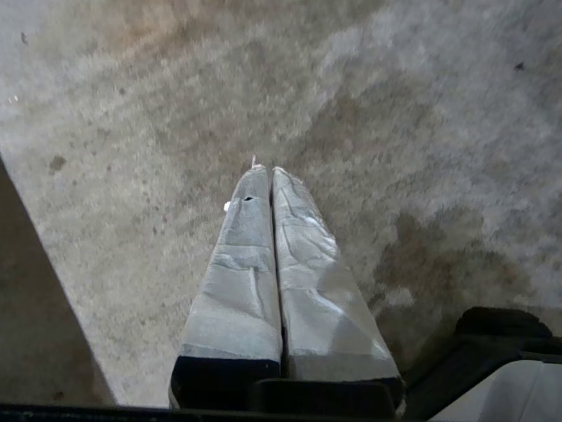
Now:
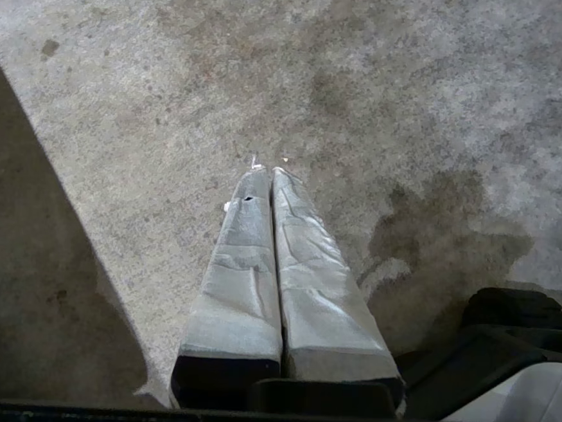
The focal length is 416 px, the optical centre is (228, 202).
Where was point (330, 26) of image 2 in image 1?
[312, 145]
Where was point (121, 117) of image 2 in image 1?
[121, 226]
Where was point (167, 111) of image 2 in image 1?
[163, 221]
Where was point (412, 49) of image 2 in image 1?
[387, 165]
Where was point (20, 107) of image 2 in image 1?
[28, 217]
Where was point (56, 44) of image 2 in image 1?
[63, 160]
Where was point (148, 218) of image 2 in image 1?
[144, 321]
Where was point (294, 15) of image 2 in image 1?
[279, 135]
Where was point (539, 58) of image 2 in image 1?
[501, 173]
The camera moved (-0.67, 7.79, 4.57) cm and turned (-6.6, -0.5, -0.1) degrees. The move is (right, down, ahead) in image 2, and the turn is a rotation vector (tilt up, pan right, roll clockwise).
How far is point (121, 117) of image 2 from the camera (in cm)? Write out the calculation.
In image 1: (121, 226)
Lens distortion: small
Corrected for the turn = (121, 226) rotated by (6.6, 0.5, 0.1) degrees = (125, 178)
Parallax in y = 178 − 117 = 61 px
Pixels from centre = 178 − 202 = -24 px
Depth = (focal length × move down − pixels from centre × move ahead) ÷ parallax = (416 × 7.79 − (-24) × 4.57) ÷ 61 = (3240.64 − (-109.68)) ÷ 61 = 3350.32 ÷ 61 = 54.9 cm
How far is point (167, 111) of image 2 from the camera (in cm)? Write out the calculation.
In image 1: (163, 221)
Lens distortion: small
Corrected for the turn = (163, 221) rotated by (6.6, 0.5, 0.1) degrees = (167, 173)
Parallax in y = 173 − 111 = 62 px
Pixels from centre = 173 − 202 = -29 px
Depth = (focal length × move down − pixels from centre × move ahead) ÷ parallax = (416 × 7.79 − (-29) × 4.57) ÷ 62 = (3240.64 − (-132.53)) ÷ 62 = 3373.17 ÷ 62 = 54.4 cm
